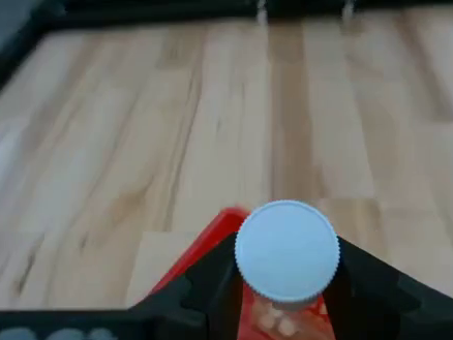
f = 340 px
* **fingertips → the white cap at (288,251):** 2.6 centimeters
